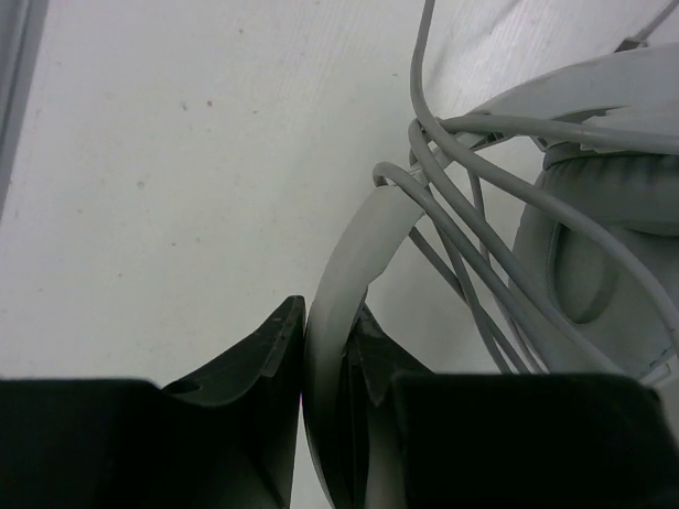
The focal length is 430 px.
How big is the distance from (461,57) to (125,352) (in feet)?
1.406

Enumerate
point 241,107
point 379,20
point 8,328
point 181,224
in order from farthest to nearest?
point 8,328 > point 181,224 > point 241,107 > point 379,20

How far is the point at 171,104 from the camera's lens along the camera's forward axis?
410 mm

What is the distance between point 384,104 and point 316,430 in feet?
1.000

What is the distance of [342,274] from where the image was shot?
108 millimetres

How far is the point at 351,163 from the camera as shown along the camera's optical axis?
14.65 inches

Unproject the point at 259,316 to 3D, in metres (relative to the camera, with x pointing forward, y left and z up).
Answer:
(0.408, 0.076, -0.059)

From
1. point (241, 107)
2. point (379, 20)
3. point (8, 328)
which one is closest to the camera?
point (379, 20)

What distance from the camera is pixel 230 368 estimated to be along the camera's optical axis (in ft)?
0.279

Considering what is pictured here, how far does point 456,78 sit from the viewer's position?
34.4 centimetres

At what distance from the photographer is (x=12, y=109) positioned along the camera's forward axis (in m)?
0.468

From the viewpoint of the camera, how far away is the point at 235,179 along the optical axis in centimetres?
40.0

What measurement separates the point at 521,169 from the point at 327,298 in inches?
11.09

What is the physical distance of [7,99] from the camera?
47.4 cm

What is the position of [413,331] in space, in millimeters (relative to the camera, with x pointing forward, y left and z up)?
(372, -64, -66)

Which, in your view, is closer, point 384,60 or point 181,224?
point 384,60

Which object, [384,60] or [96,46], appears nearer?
[384,60]

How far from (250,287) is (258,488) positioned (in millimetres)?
348

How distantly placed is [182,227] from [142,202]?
5.1cm

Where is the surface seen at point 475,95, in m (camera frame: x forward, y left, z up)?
(0.342, -0.108, 0.127)

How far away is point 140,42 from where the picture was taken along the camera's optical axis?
41.2 centimetres

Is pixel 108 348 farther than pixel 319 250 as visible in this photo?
Yes

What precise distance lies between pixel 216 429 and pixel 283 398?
1.32 inches
